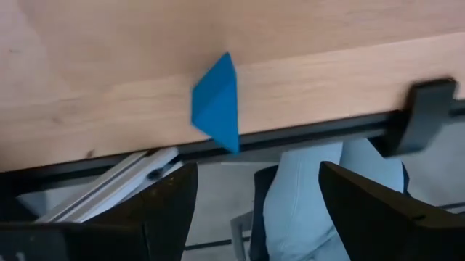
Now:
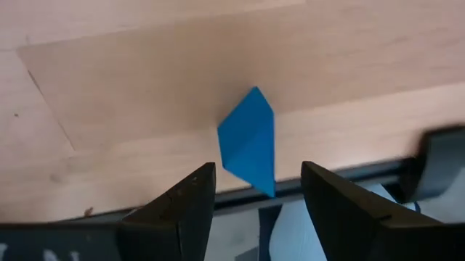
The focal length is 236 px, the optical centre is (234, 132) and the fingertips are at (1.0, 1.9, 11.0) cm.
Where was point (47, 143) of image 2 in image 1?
[44, 82]
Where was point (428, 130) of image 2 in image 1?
[417, 82]
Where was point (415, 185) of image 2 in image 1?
[399, 139]
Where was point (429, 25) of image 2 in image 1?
out of view
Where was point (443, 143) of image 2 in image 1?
[430, 97]
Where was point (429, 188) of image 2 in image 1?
[412, 142]
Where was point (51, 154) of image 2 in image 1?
[49, 94]
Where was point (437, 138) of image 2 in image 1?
[425, 91]
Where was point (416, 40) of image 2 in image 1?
out of view
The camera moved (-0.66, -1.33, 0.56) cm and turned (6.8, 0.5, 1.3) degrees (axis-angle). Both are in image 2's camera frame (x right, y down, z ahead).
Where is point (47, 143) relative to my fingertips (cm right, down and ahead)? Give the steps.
In image 1: (44, 82)
Lens distortion: small
Corrected for the turn = (44, 82) rotated by (-6.8, -0.5, -1.3) degrees = (43, 115)
Disparity in y = 115 - 143 = -28 px
Pixels from centre = 115 - 132 = -17 px
Depth = (focal length * move down - pixels from centre * move ahead) / disparity = (236 * (-1.33) - (-17) * 0.56) / (-28) = (-313.88 - (-9.52)) / (-28) = -304.36 / (-28) = 10.9 cm
Right of the camera = (x - centre x) * depth / focal length = (47 - 234) * 10.9 / 236 = -8.6 cm
Down from the camera = (y - centre y) * depth / focal length = (143 - 132) * 10.9 / 236 = 0.5 cm
Offset = (right, down, depth) - fingertips = (-8.6, 0.5, 10.9) - (1.0, 1.9, 11.0) = (-9.6, -1.4, -0.1) cm
Between the fingers? no
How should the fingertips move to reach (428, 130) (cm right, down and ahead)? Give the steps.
In image 1: (417, 82)
Lens distortion: small
Corrected for the turn = (417, 82) rotated by (-6.8, -0.5, -1.3) degrees = (410, 107)
Disparity in y = 107 - 130 = -23 px
Pixels from centre = 107 - 132 = -25 px
Depth = (focal length * move down - pixels from centre * move ahead) / disparity = (236 * (-1.33) - (-25) * 0.56) / (-23) = (-313.88 - (-14)) / (-23) = -299.88 / (-23) = 13.0 cm
Right of the camera = (x - centre x) * depth / focal length = (428 - 234) * 13.0 / 236 = 10.7 cm
Down from the camera = (y - centre y) * depth / focal length = (130 - 132) * 13.0 / 236 = -0.1 cm
Offset = (right, down, depth) - fingertips = (10.7, -0.1, 13.0) - (1.0, 1.9, 11.0) = (9.7, -2.0, 2.0) cm
Between the fingers? no
